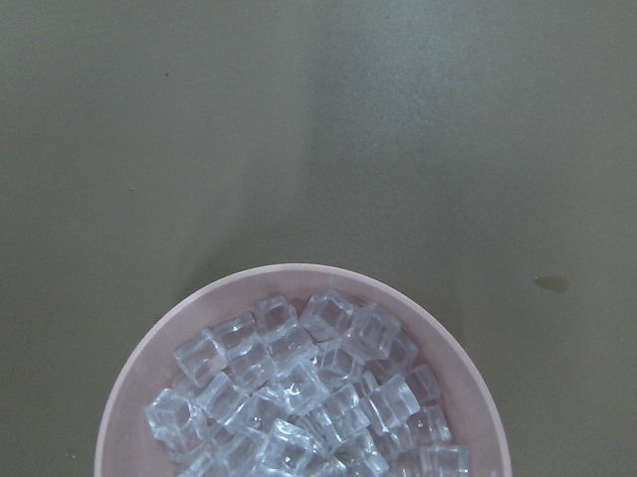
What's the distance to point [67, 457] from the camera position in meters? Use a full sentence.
Seen from the camera, point [67, 457] lies at a depth of 0.331 metres.

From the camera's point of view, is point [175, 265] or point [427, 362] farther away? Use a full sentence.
From the camera's viewpoint, the farther of point [427, 362] and point [175, 265] is point [175, 265].

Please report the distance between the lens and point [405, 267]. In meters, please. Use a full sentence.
Point [405, 267] lies at roughly 0.326 metres from the camera.

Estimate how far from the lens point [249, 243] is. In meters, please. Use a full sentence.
The distance from the camera to point [249, 243] is 0.340 metres.

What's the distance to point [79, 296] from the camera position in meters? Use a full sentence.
The picture puts point [79, 296] at a depth of 0.347 metres.

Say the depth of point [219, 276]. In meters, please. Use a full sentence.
Point [219, 276] is at a depth of 0.339 metres.

